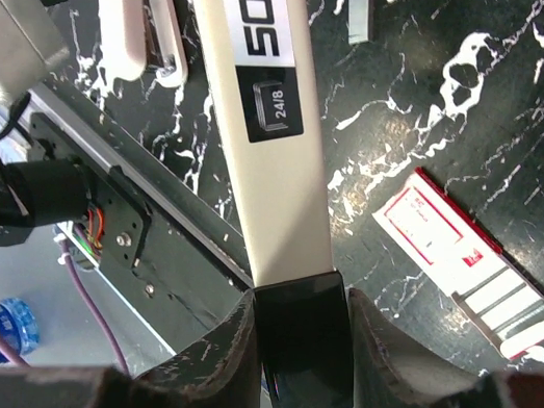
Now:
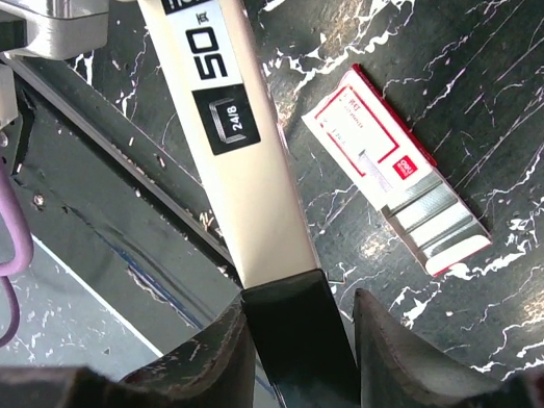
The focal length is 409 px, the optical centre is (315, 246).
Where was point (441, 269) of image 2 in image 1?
[517, 352]
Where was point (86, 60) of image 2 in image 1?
[193, 175]
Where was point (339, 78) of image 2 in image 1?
[404, 180]
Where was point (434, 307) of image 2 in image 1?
hidden
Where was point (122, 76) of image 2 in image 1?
[221, 186]
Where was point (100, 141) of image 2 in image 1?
[201, 238]
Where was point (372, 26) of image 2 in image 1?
[431, 135]
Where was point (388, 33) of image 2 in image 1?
[445, 140]
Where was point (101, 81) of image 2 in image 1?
[204, 191]
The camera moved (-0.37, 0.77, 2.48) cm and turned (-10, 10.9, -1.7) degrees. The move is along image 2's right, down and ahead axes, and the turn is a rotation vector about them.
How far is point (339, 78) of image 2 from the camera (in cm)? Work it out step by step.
Same point in image 1: (404, 180)
Lens distortion: small
Without the rotation = (404, 180) rotated by (10, -10.9, 1.7) degrees = (330, 108)
Parallax in y = 108 − 78 = 30 px
Pixels from centre = 108 − 246 = -138 px
Depth = (focal length × move down − pixels from centre × move ahead) / parallax = (409 × 0.77 − (-138) × 2.48) / 30 = (314.93 − (-342.24)) / 30 = 657.17 / 30 = 21.9 cm
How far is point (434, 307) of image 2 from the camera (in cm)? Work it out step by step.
Same point in image 1: hidden, so can't triangulate
Estimated depth ≈ 25.2 cm
